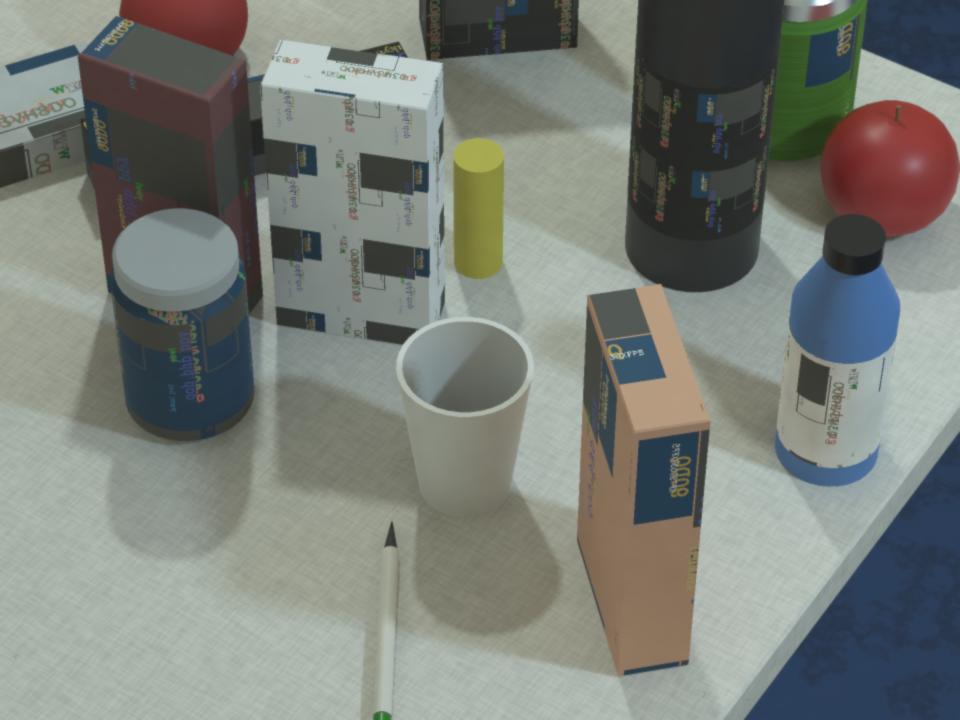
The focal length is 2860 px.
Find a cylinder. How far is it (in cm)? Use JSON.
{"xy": [478, 208], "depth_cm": 156.3}
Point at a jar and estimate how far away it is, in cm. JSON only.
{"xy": [182, 324], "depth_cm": 144.6}
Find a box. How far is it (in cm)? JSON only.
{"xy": [641, 478], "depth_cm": 130.4}
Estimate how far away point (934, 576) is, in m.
2.609
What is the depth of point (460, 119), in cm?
169.5
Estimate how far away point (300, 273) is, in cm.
154.3
